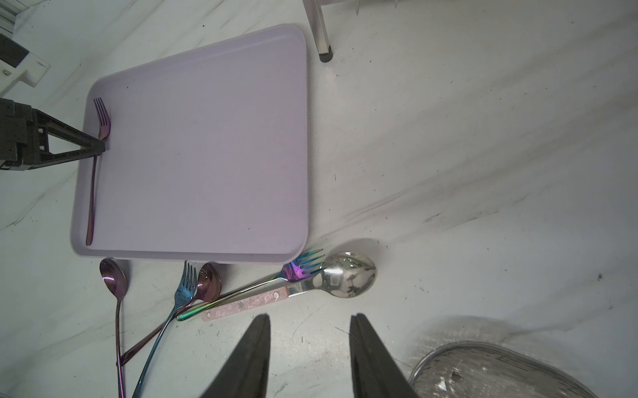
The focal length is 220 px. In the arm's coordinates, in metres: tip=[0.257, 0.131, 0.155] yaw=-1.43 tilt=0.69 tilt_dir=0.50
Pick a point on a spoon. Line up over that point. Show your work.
Spoon: pixel (348, 277)
Going straight down, the gripper lands at: (348, 281)
Gap right in the image ≈ 0.001 m
Gap up in the image ≈ 0.004 m
Image right, in the arm's axes = (cos(yaw), sin(yaw)) = (cos(-1.43), sin(-1.43)) = (0.140, -0.990)
Image up, in the arm's axes = (-sin(yaw), cos(yaw)) = (0.990, 0.140)
Move = gap right * image right + gap up * image up = 0.001 * (0.140, -0.990) + 0.004 * (0.990, 0.140) = (0.004, 0.000) m
Target = tip + move = (0.257, 0.131) + (0.004, 0.000) = (0.261, 0.131) m
Distance to move = sqrt(0.004^2 + 0.000^2) = 0.004 m
Already lined up (within 0.02 m)? 0.004 < 0.02, so yes
